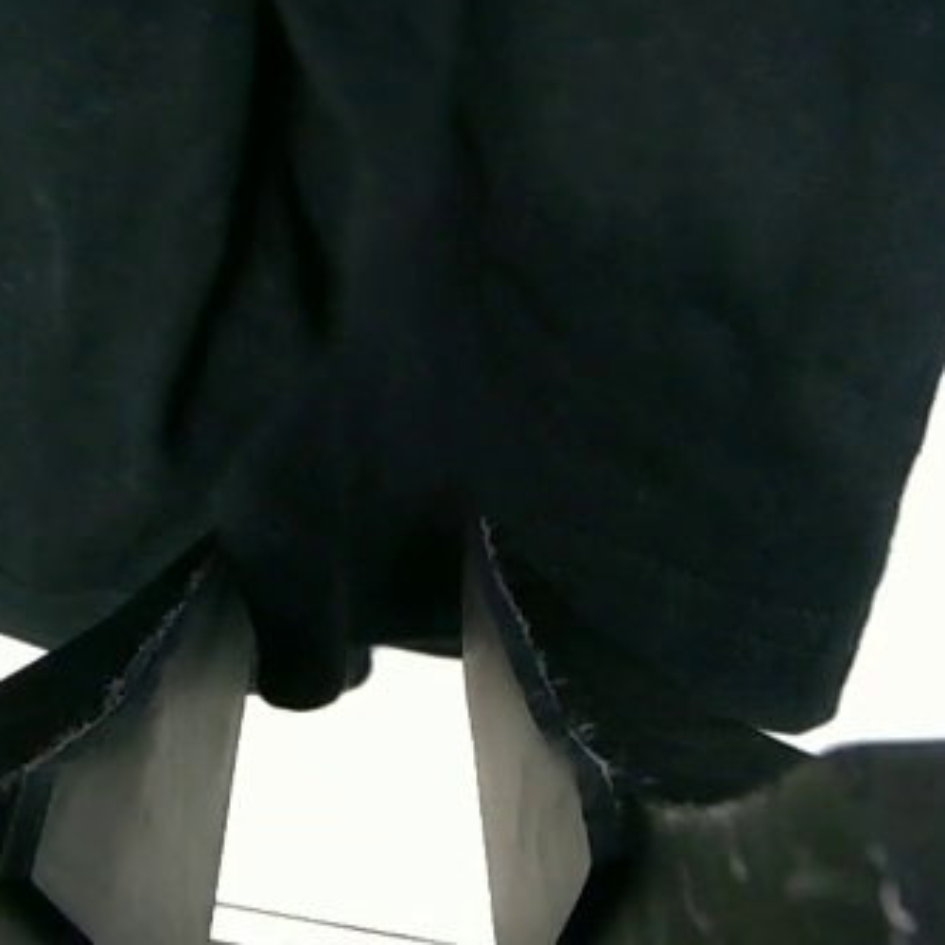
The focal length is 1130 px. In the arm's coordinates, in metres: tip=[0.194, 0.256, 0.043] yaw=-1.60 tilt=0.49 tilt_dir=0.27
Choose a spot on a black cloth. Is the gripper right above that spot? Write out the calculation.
Black cloth: pixel (58, 151)
Spot straight below the gripper: (364, 528)
Gap right in the picture ≈ -0.038 m
Gap up in the picture ≈ 0.051 m
Picture right, in the arm's axes = (cos(yaw), sin(yaw)) = (cos(-1.60), sin(-1.60)) = (-0.029, -1.000)
Picture up, in the arm's axes = (-sin(yaw), cos(yaw)) = (1.000, -0.029)
Move = gap right · picture right + gap up · picture up = -0.038 · (-0.029, -1.000) + 0.051 · (1.000, -0.029) = (0.052, 0.037) m
Goal = tip + move = (0.194, 0.256) + (0.052, 0.037) = (0.246, 0.293) m
Distance to move = √(0.052² + 0.037²) = 0.064 m
Lined up (within 0.02 m)? 0.064 ≥ 0.02, so no
